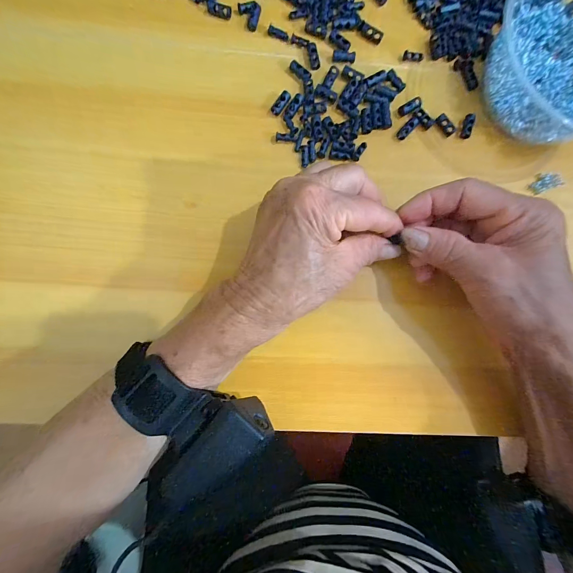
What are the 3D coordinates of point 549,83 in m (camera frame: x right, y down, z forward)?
(0.206, -0.158, 0.232)

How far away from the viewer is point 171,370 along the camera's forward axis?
17.1 centimetres

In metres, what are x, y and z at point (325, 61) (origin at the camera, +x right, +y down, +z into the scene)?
(0.032, -0.184, 0.243)

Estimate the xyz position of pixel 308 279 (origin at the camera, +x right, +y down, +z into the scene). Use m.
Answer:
(0.012, -0.004, 0.169)

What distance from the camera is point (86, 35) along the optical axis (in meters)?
0.23

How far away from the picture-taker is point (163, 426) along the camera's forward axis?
17.3cm

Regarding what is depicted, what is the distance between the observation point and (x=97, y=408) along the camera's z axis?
0.567ft

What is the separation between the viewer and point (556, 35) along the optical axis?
9.29 inches

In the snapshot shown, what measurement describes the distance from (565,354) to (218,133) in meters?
0.27

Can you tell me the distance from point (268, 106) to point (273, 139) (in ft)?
0.09

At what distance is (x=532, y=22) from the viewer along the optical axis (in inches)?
9.00

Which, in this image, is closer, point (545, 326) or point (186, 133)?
point (545, 326)

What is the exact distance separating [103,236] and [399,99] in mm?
258

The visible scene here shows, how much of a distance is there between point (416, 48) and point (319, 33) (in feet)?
0.27

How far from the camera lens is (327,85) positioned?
237 mm

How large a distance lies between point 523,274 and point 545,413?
0.319 feet

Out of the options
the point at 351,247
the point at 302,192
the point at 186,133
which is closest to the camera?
the point at 302,192

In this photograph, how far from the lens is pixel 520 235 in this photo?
17.1cm

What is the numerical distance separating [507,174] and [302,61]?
195 mm

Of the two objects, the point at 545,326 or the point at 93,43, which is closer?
the point at 545,326

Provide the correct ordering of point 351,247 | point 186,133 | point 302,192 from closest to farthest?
point 302,192 → point 351,247 → point 186,133

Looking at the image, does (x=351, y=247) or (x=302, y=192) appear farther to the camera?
(x=351, y=247)

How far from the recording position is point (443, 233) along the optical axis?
0.20m
